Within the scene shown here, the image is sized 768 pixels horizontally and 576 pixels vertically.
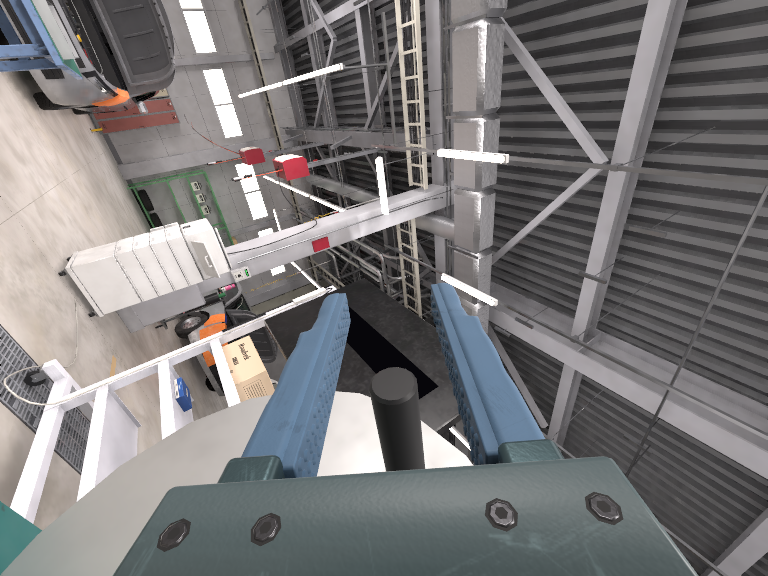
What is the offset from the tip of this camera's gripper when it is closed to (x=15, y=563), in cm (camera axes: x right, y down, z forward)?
(-24.2, 17.1, 4.2)

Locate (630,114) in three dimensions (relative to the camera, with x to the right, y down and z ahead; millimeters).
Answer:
(2459, -1731, 3229)

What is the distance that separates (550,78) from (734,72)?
1707 millimetres

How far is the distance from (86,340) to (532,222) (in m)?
4.93

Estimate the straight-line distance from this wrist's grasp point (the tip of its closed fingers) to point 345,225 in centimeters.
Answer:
464.6

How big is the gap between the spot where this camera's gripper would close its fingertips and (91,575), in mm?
251

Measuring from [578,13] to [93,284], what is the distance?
216.16 inches

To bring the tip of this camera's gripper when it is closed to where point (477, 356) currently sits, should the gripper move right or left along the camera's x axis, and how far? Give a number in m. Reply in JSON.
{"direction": "right", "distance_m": 0.027}

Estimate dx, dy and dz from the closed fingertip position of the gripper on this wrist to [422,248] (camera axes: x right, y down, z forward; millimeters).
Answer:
(844, -877, 6954)

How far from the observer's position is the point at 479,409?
8.3 cm

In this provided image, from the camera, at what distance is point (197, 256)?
302.3 cm

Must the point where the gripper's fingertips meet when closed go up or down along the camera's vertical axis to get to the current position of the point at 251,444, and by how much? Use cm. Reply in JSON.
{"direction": "down", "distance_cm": 3.1}

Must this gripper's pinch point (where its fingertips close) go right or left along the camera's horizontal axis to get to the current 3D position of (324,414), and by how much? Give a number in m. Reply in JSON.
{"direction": "left", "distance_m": 0.022}

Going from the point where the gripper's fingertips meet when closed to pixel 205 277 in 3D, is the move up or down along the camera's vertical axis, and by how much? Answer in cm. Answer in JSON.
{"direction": "up", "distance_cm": 10.9}

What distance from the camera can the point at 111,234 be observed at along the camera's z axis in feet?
15.44

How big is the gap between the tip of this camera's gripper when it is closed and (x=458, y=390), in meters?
0.08

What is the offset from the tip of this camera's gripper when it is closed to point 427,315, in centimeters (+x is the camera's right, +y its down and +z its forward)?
(117.6, 73.7, 860.4)

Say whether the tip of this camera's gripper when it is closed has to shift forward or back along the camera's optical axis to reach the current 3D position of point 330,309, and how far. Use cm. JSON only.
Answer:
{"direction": "back", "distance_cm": 2.0}

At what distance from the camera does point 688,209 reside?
345.2 cm

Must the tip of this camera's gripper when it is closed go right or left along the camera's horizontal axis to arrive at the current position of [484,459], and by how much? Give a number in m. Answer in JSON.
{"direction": "right", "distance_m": 0.020}
